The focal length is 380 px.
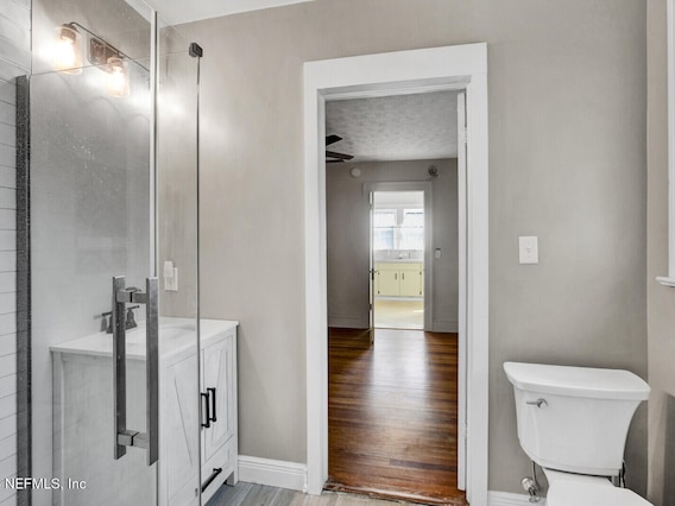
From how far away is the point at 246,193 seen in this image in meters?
2.06

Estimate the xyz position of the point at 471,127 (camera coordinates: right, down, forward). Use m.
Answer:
(0.63, -0.59, 1.77)

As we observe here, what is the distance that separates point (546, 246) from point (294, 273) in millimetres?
1220

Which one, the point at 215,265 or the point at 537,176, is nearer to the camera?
the point at 537,176

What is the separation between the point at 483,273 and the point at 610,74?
1.02m

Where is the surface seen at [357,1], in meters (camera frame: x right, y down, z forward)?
(0.10, -1.25, 1.88)

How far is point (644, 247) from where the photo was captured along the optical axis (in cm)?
163

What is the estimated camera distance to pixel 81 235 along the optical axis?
1064 mm

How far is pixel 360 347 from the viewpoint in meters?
4.75

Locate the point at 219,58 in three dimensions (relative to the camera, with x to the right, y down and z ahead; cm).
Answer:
(-66, -108, 210)

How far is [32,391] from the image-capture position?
110 centimetres

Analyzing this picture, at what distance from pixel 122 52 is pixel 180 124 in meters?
0.23

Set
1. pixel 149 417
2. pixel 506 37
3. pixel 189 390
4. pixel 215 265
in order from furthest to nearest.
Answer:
pixel 215 265 > pixel 506 37 > pixel 189 390 > pixel 149 417

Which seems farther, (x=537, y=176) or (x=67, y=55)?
(x=537, y=176)

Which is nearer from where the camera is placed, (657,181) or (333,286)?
(657,181)

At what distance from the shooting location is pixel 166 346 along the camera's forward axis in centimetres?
120

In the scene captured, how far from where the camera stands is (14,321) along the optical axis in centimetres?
110

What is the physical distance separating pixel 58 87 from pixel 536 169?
5.95ft

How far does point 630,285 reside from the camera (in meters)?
1.65

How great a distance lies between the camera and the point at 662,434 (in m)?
1.50

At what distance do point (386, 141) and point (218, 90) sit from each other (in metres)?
2.80

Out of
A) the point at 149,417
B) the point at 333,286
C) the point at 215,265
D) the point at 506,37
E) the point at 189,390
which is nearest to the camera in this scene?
the point at 149,417

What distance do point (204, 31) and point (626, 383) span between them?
263 cm
